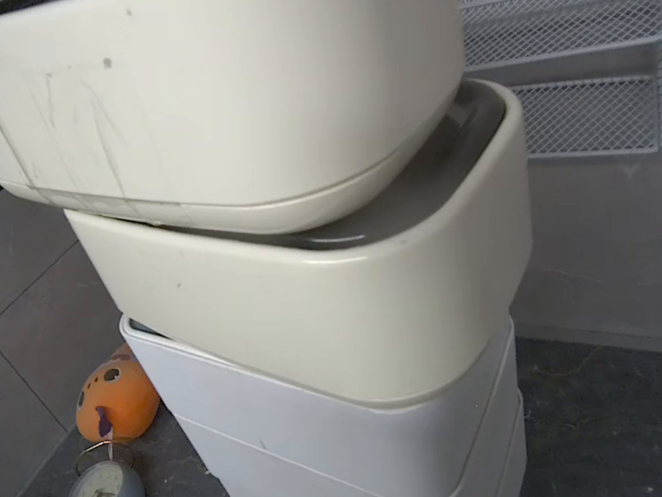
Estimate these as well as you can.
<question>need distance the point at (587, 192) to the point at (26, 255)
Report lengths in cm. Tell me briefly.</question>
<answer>That's roughly 76.0 centimetres.</answer>
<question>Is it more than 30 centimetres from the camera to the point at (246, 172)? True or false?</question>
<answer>False.</answer>
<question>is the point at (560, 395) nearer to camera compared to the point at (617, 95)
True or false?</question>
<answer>False.</answer>
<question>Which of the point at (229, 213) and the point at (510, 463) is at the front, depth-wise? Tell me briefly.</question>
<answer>That would be the point at (229, 213).</answer>
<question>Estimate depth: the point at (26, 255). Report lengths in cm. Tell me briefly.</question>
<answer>Roughly 77.2 centimetres from the viewpoint.</answer>
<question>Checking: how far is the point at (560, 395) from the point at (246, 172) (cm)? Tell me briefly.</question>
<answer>Looks like 57.0 centimetres.</answer>
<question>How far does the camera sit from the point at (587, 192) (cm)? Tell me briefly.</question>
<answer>Around 56.4 centimetres.</answer>
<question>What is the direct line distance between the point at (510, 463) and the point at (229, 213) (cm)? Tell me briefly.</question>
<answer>Estimated: 23.3 centimetres.</answer>
